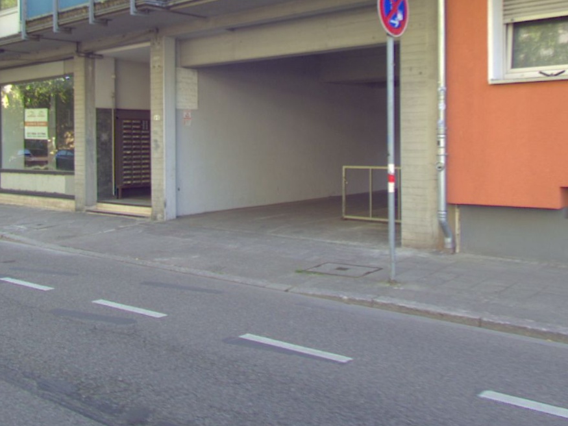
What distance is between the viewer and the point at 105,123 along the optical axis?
13.7 m

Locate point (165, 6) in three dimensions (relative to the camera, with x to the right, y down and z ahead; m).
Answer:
(-1.90, -3.20, 10.02)

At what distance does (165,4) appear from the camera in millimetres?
10043

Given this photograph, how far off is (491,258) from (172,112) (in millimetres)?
6372

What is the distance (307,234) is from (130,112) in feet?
20.8

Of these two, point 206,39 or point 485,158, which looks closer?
point 485,158

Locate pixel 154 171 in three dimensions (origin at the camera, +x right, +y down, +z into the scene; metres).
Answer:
(-2.98, -0.91, 14.67)

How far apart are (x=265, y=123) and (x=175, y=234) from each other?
174 inches

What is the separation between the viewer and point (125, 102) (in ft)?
47.3

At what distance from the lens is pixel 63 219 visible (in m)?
12.9

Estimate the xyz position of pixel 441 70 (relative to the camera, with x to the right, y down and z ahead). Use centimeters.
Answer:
(194, -171, 801)

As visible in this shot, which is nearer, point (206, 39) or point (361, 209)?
point (206, 39)

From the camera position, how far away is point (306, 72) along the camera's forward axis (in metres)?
15.3

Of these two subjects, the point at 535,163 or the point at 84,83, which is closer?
the point at 535,163

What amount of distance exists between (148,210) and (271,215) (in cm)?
244

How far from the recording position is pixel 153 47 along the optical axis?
1174cm

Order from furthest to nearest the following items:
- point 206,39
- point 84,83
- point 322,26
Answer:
point 84,83
point 206,39
point 322,26

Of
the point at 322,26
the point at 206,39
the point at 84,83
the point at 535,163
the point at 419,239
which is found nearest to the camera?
the point at 535,163

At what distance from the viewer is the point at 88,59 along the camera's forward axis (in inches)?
522

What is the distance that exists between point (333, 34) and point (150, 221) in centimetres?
485

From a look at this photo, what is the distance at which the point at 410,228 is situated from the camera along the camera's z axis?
10421 mm

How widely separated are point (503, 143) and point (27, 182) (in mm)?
11335

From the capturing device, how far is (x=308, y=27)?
10.2 meters
